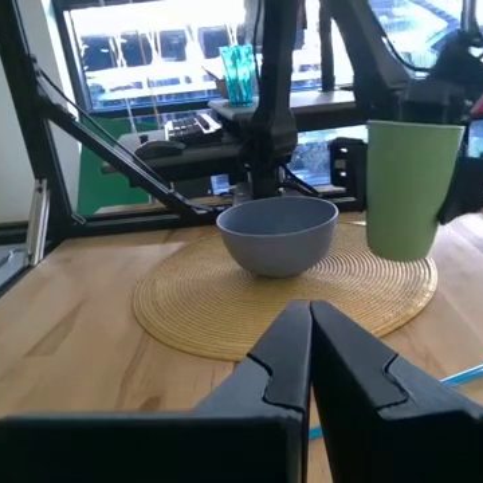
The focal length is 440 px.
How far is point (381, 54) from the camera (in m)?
0.515
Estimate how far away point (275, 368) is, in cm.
7.0
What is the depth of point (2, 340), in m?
0.457
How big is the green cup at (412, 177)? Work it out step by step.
Actual size ≈ 12.6 cm
Edges: (407, 261), (416, 123)
Size in the image = √((416 - 407)² + (261 - 123)²) = 138 px
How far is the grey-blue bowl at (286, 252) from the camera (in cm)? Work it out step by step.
Actual size ≈ 12.3 cm
Edges: (222, 236), (332, 236)
Size in the image = 332 - 222 = 110 px
Depth = focal length × actual size / size in the image = 440 × 12.3 / 110 = 49.2 cm
